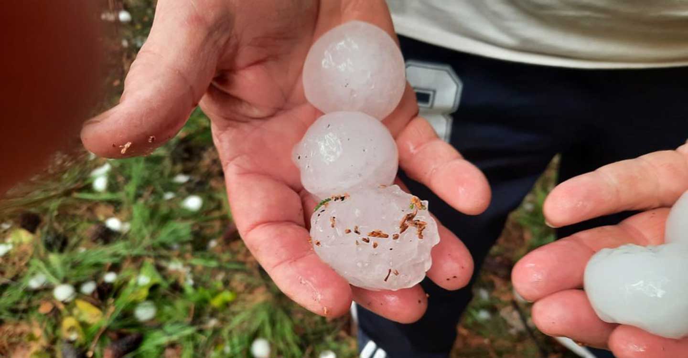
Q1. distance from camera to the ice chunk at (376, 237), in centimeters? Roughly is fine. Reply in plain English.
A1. Maybe 31 cm.

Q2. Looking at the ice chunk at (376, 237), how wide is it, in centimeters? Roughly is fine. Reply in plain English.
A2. Around 5 cm across.

